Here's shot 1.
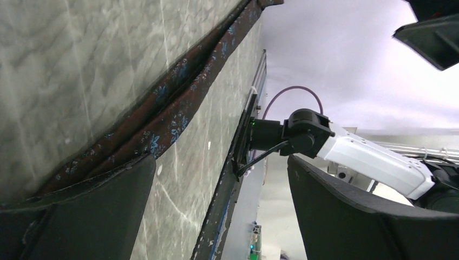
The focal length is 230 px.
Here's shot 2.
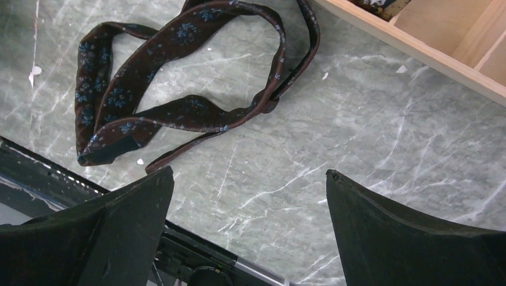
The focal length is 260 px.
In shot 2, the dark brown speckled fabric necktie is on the left.
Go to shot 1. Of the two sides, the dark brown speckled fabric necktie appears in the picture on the left.
